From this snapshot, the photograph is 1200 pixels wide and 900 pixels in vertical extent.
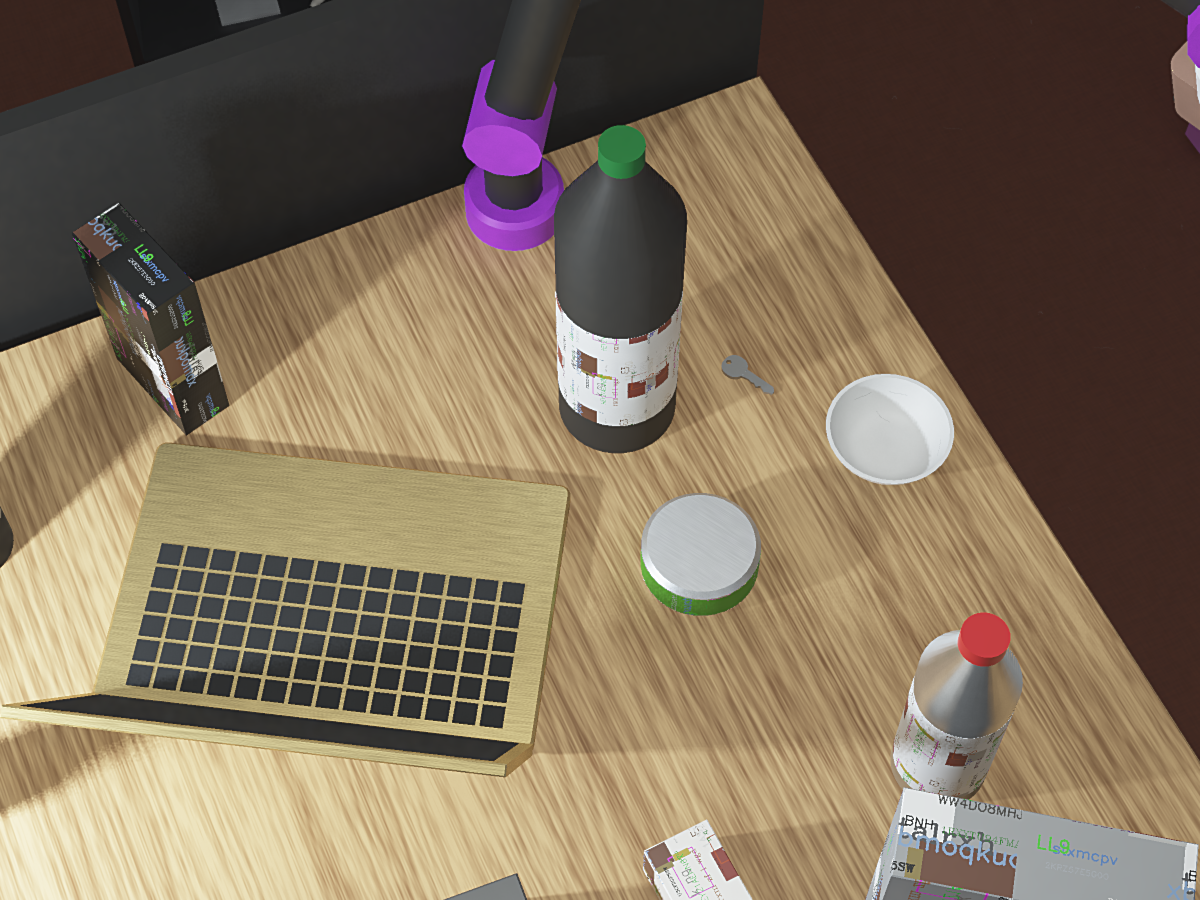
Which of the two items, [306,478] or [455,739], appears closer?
[455,739]

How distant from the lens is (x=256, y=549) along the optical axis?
153.2 cm

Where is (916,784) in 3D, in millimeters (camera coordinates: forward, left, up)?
(1430, -211, -223)

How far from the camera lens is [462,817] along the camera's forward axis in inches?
56.85

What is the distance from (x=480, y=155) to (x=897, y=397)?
35.8 centimetres

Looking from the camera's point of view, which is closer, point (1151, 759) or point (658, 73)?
point (1151, 759)

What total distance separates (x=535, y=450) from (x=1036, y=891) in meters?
0.55

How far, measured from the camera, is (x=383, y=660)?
1488 mm

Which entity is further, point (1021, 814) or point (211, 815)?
point (211, 815)

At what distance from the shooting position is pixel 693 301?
65.15 inches

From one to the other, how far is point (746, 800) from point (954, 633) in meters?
0.21

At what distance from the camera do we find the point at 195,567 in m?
1.52

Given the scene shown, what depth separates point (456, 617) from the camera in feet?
4.94

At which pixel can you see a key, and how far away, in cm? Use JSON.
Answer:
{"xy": [743, 372], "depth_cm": 161.8}

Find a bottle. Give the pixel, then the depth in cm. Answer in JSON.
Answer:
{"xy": [619, 297], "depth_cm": 140.9}

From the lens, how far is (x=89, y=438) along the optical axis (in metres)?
1.59

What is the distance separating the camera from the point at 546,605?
151.0 centimetres

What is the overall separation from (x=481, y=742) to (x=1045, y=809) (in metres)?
0.38

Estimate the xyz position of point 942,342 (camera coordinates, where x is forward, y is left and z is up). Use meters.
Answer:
(2.707, -0.433, 0.136)
